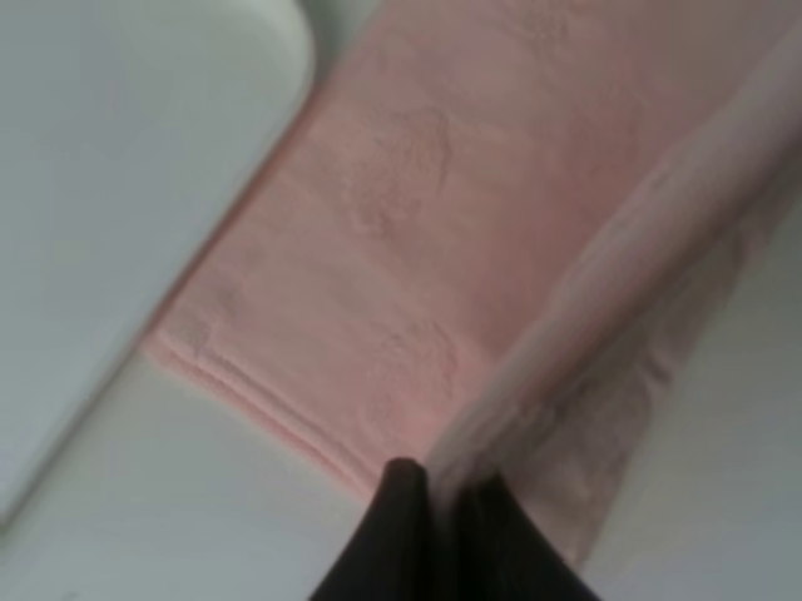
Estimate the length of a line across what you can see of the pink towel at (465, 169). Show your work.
Real span ≈ 9.2 cm
Edge pixels: (343, 65), (573, 261)
Span in pixels = √((573 - 343)² + (261 - 65)²) = 302 px
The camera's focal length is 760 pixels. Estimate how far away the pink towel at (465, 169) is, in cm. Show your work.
Depth = focal length × real span / span in pixels = 760 × 9.2 / 302 = 23.2 cm
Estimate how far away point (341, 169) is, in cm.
23.0
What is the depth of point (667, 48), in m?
0.232
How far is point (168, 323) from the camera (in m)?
0.222
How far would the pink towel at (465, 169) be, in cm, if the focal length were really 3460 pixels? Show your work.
Depth = focal length × real span / span in pixels = 3460 × 9.2 / 302 = 105.4 cm
